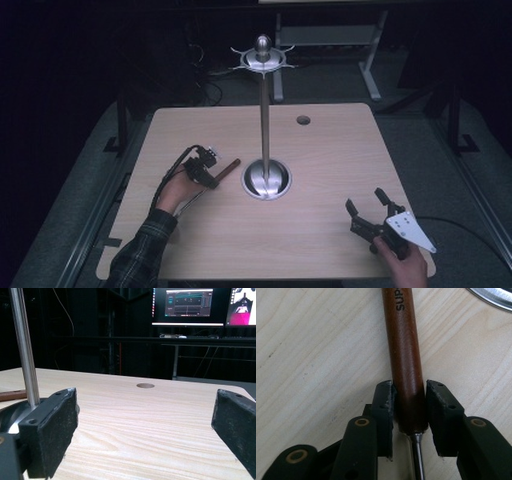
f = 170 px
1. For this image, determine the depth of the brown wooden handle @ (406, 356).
Roughly 0.087 metres.
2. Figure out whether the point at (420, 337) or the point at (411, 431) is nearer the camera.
The point at (411, 431) sits closer.
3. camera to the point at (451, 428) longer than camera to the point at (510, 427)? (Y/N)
N
